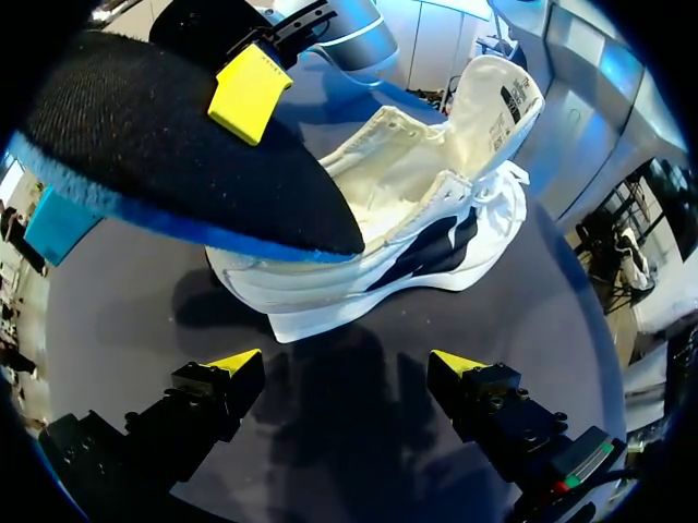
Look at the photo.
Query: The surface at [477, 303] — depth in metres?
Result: about 0.185 meters
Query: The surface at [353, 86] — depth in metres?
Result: about 0.410 meters
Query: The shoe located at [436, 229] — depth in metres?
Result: about 0.122 meters
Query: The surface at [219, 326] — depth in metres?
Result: about 0.172 meters
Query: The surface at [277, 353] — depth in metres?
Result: about 0.164 meters
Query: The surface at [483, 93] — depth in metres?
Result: about 0.091 meters
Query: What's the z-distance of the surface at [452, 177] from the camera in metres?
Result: about 0.093 meters
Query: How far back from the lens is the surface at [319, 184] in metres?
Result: about 0.092 meters
